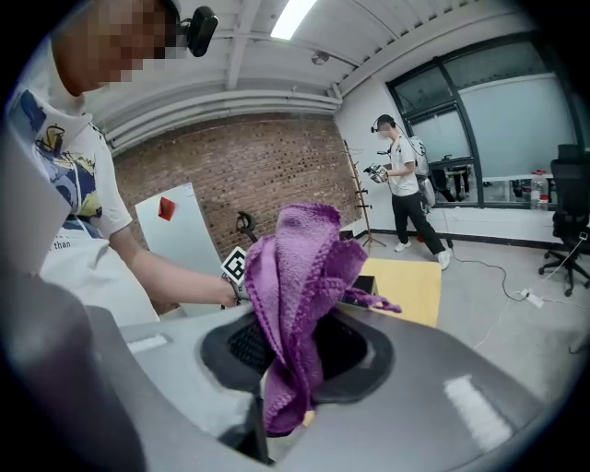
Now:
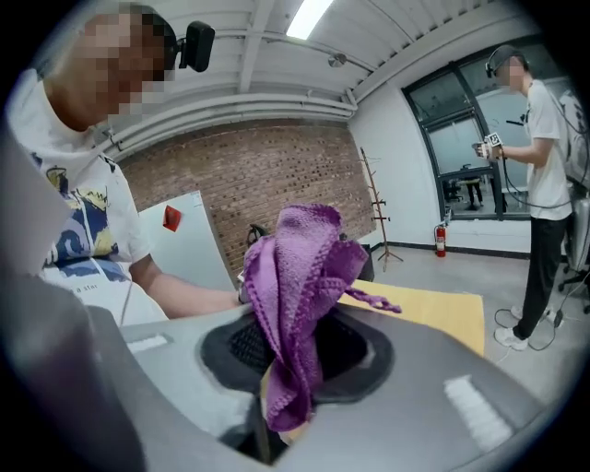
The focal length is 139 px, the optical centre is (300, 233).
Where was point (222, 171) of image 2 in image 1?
[211, 165]
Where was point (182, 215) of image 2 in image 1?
[176, 205]
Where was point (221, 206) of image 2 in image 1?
[211, 198]
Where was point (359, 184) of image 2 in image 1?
[344, 175]
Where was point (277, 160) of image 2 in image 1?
[263, 153]
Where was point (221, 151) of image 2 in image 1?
[210, 146]
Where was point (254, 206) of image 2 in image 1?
[243, 196]
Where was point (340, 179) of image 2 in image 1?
[325, 170]
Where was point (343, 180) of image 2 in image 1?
[328, 170]
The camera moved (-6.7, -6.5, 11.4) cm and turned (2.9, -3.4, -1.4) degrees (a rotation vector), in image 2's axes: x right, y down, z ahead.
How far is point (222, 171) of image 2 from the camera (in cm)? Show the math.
Match in image 1: (211, 165)
Lens distortion: too large to triangulate
Estimated depth ≈ 145.6 cm
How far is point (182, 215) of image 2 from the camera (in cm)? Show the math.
Match in image 1: (176, 205)
Lens distortion: too large to triangulate
Estimated depth ≈ 83.0 cm
